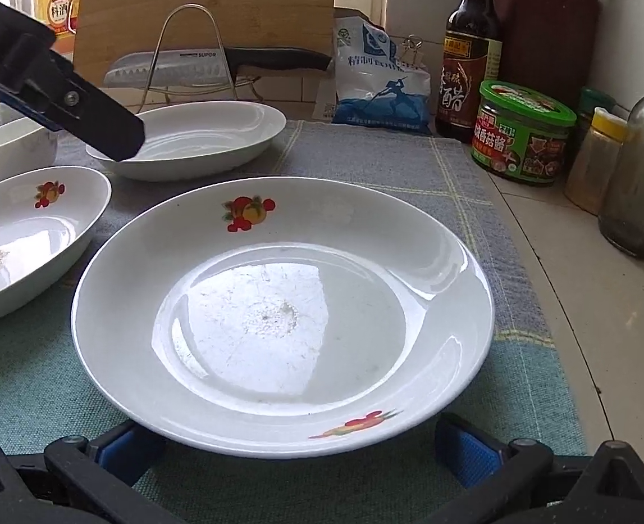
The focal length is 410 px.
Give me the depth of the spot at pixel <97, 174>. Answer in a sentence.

It's 263 mm away.

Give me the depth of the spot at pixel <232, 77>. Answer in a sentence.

It's 475 mm away.

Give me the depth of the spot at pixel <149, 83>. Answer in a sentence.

It's 480 mm away.

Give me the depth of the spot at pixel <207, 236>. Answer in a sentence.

It's 231 mm away.

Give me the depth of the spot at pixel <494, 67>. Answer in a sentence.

It's 410 mm away.

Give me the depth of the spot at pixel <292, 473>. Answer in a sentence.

It's 132 mm away.

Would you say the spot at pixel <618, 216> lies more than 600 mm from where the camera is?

no

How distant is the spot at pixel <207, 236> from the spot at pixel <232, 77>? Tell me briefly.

Just about 329 mm.

